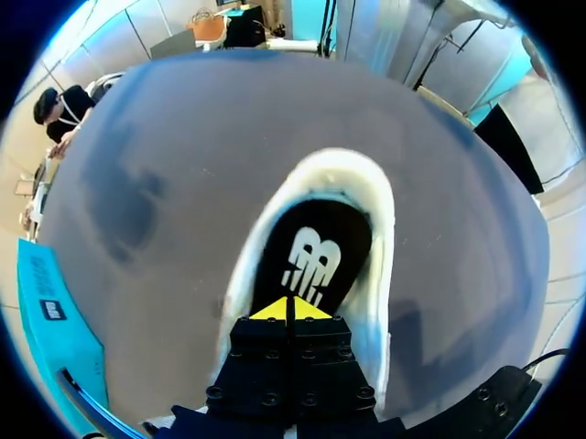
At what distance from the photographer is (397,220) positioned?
0.189 metres

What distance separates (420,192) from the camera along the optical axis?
19.6cm

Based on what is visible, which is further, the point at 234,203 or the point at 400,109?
the point at 400,109

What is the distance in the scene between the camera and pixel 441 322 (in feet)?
0.511

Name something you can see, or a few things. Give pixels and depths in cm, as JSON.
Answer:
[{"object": "black insole", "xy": [316, 248], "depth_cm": 9.9}]

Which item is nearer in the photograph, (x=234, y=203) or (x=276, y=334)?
(x=276, y=334)

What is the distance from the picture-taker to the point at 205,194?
0.660 ft

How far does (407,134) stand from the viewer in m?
0.218

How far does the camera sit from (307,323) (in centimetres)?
8.1

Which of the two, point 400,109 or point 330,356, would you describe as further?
point 400,109

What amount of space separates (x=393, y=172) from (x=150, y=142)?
13.96 inches

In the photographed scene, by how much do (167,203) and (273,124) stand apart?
0.540ft

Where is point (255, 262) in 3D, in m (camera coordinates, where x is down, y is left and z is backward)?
(0.021, 0.021, -0.107)

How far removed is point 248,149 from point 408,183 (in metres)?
0.197

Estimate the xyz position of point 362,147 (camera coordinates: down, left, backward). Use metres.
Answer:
(-0.093, -0.086, -0.212)

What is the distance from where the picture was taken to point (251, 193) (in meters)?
0.199

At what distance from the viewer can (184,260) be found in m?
0.183

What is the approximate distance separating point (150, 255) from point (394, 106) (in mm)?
402
